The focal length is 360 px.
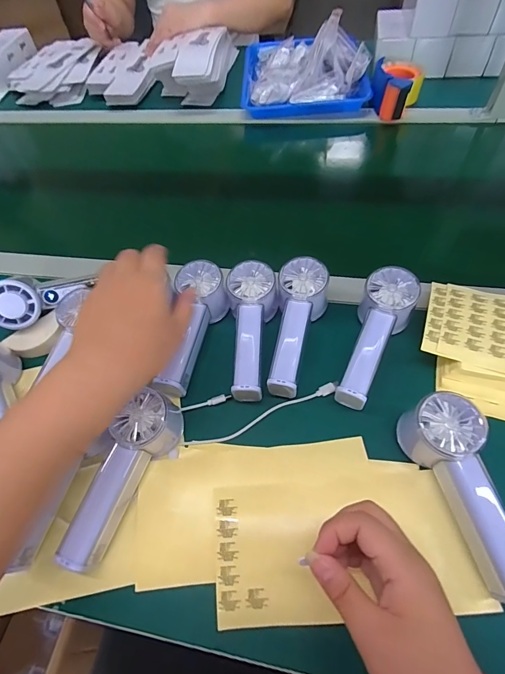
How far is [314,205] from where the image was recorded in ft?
3.734

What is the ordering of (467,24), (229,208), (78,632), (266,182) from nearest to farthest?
1. (78,632)
2. (467,24)
3. (266,182)
4. (229,208)

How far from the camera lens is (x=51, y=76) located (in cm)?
84.0

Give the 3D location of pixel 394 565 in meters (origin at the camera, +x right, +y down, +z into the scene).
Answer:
(0.086, 0.138, 0.217)

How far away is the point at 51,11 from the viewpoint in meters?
1.500

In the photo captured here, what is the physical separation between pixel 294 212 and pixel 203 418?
0.963m

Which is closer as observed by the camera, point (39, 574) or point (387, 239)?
point (39, 574)

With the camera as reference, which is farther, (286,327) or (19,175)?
(19,175)

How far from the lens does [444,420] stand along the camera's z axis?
30.4 cm

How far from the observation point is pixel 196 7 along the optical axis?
81.9 cm

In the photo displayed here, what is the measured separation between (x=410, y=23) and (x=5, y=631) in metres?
1.610

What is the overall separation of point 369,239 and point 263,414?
879 millimetres

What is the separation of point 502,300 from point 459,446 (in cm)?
19.1

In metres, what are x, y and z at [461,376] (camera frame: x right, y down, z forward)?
(0.209, 0.040, 0.361)

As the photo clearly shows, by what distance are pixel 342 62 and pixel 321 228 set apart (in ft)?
1.640

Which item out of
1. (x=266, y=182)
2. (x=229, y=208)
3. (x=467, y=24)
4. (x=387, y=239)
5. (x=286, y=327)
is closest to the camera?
(x=286, y=327)

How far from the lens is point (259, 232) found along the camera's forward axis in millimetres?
1275

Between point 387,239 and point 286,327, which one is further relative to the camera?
point 387,239

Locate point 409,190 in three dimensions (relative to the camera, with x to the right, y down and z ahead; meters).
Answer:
(0.425, -0.395, 0.975)

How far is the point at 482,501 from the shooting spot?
277mm

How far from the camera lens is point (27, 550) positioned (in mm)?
305

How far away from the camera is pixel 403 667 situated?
203mm

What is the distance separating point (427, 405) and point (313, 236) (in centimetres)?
95.5
